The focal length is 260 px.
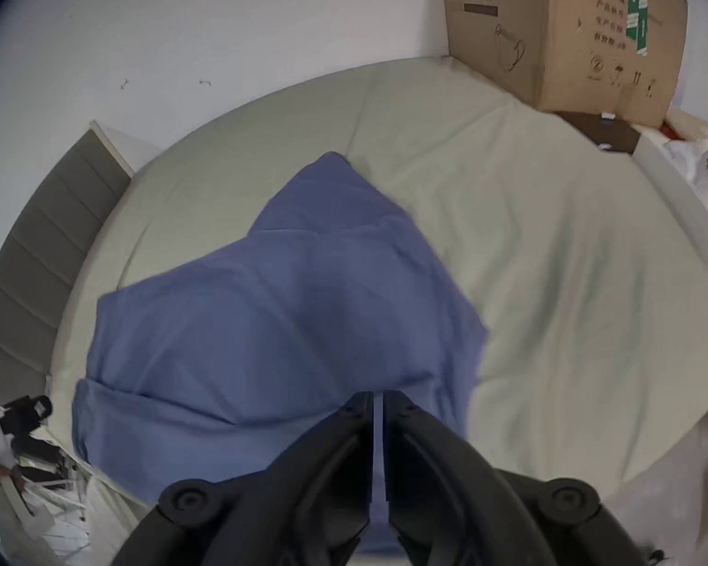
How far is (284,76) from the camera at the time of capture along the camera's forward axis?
76.9 centimetres

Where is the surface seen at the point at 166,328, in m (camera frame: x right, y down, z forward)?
(-0.244, 0.057, 0.284)

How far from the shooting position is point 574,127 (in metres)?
0.337

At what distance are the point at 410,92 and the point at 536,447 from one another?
2.252 feet

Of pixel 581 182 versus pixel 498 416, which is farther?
pixel 581 182

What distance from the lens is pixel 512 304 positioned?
0.698ft

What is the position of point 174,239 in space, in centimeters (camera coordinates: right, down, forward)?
(-33.7, -8.1, 41.8)

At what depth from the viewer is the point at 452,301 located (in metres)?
0.229

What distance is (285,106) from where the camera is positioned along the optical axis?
2.108 feet

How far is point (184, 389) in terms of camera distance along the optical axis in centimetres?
23.9

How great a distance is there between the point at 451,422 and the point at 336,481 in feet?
0.496

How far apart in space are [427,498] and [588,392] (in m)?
0.204

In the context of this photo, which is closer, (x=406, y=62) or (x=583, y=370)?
(x=583, y=370)

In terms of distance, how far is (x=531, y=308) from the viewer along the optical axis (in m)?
0.205

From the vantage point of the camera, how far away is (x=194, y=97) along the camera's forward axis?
759mm

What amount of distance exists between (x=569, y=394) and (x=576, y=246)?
0.166 m

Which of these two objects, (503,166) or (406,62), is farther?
(406,62)

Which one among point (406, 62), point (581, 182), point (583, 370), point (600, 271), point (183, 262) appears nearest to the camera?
point (583, 370)

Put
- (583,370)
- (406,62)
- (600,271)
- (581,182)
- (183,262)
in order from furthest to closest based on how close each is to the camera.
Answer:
(406,62)
(183,262)
(581,182)
(600,271)
(583,370)

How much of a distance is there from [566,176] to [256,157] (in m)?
0.562

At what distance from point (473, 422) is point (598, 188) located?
1.212 feet

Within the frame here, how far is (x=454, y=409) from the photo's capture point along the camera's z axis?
183 millimetres

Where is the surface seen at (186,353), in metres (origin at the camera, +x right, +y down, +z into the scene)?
(-0.195, 0.080, 0.259)
